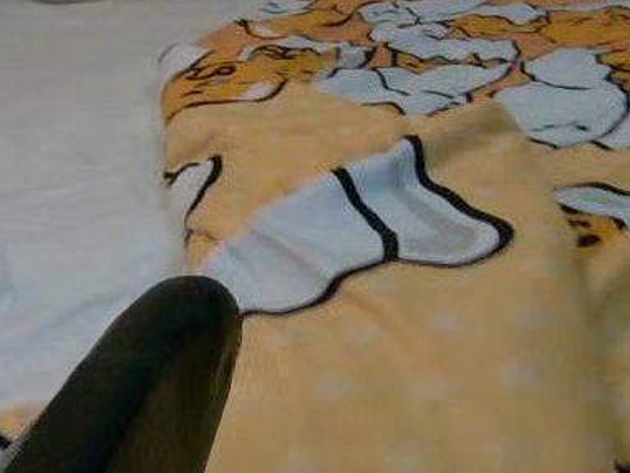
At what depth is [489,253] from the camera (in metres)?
0.25

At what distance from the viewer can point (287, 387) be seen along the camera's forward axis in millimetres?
204

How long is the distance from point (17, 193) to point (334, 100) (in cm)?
23.7

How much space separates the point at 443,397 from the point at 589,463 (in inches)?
1.78

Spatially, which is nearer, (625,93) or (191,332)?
(191,332)

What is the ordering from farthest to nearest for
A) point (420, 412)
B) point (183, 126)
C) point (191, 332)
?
point (183, 126)
point (420, 412)
point (191, 332)

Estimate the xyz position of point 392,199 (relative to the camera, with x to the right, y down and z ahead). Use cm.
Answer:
(3.5, -1.6, 29.7)

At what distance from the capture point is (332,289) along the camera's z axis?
0.24 meters

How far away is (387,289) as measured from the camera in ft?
0.78

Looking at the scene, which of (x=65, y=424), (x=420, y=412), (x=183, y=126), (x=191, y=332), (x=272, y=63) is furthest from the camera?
(x=272, y=63)

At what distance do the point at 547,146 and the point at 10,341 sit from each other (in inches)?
13.39

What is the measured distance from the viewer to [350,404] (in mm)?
195

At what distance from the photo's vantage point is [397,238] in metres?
0.27

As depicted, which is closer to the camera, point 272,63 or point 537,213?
point 537,213

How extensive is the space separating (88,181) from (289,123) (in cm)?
15.5

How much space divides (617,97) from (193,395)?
51.6 cm

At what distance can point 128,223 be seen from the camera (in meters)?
0.43

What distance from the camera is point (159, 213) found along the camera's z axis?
0.44 metres

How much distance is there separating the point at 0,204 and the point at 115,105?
0.21 meters

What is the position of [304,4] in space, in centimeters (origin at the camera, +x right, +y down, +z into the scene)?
(-1.3, -32.7, 96.4)

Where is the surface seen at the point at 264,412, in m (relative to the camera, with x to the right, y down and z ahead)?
(-0.015, 0.052, 0.197)

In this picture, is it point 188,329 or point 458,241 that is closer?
point 188,329

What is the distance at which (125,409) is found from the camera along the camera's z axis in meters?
0.07
